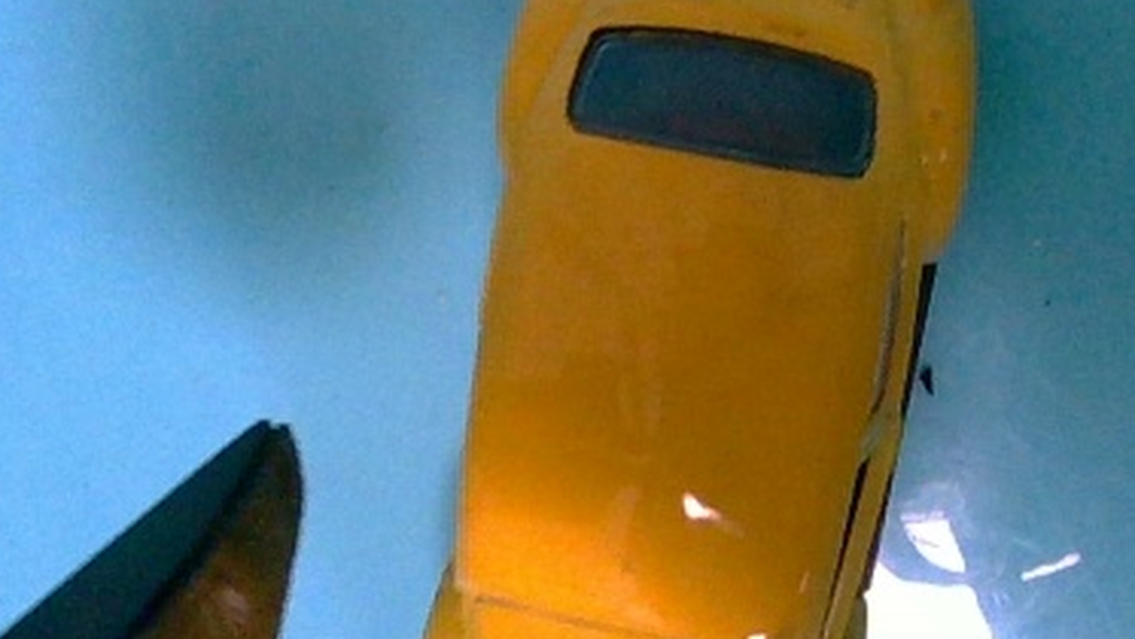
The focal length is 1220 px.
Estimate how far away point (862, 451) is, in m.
0.099
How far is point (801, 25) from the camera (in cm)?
10.3
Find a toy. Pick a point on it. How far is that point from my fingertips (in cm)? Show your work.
Where the fingertips would meet: at (741, 432), depth ≈ 10.2 cm
Toy: at (740, 68), depth ≈ 10.2 cm
Forward = object depth − fingertip depth = 10.2 − 10.2 = 0.0 cm
Right of the fingertips ≈ 0.0 cm
Down from the fingertips ≈ -3.0 cm
Total distance = √(forward² + right² + down²) = √(0.0² + 0.0² + (-3.0)²) = 3.0 cm
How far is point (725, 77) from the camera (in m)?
0.101
